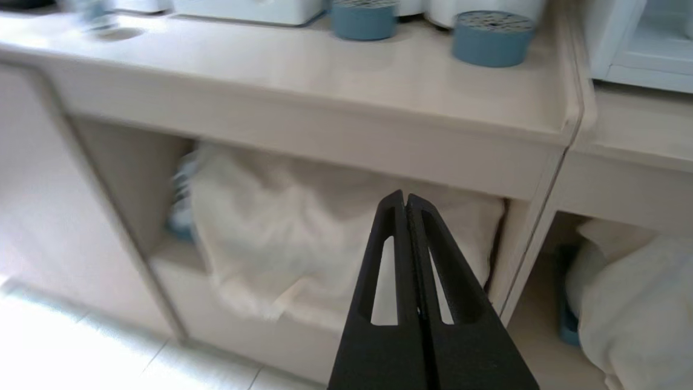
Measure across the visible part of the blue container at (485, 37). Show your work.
Actual size ~ 10.9 cm
Edges: (454, 33), (529, 44)
Size in the image = sqrt((529 - 454)**2 + (44 - 33)**2) = 76 px
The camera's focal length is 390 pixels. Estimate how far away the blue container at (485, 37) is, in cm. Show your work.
Depth = focal length * actual size / size in the image = 390 * 10.9 / 76 = 55.9 cm
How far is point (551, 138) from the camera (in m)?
0.437
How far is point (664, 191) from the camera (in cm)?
43.1
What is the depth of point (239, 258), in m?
0.894
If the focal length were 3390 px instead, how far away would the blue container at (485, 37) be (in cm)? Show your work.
Depth = focal length * actual size / size in the image = 3390 * 10.9 / 76 = 486.2 cm
